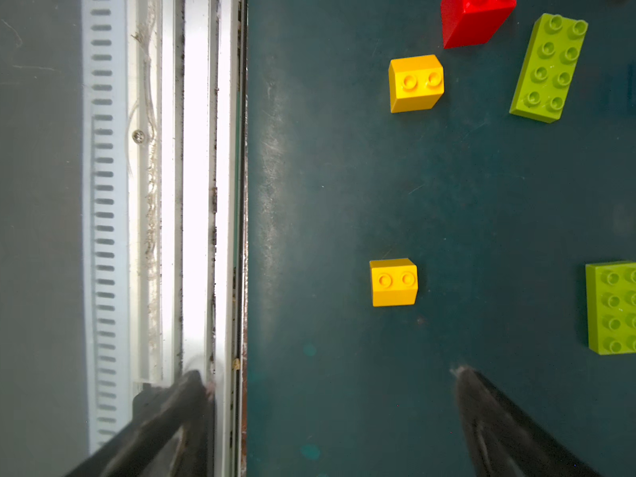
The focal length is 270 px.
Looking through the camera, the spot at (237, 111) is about 0.220 meters away.
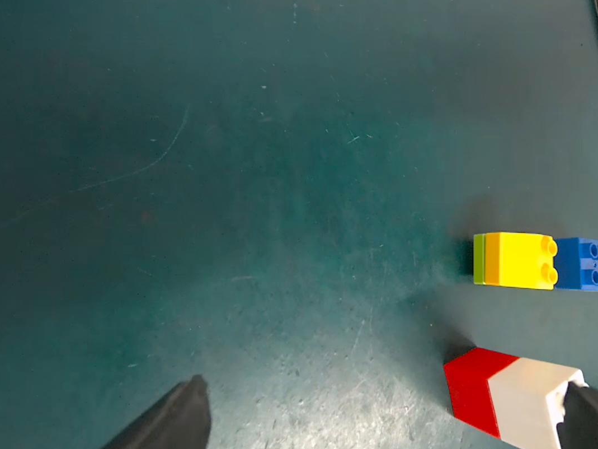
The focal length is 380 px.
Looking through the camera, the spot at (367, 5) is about 0.243 meters away.
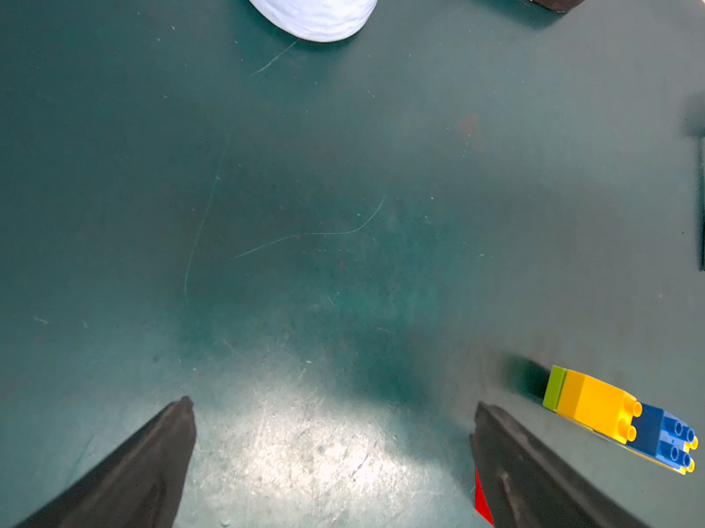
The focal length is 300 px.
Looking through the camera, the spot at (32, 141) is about 0.132 meters away.
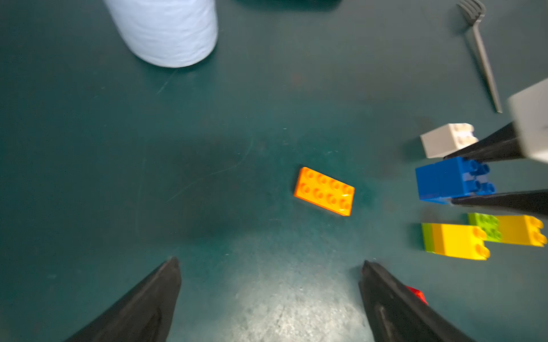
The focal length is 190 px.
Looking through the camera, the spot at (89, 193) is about 0.166 meters away.
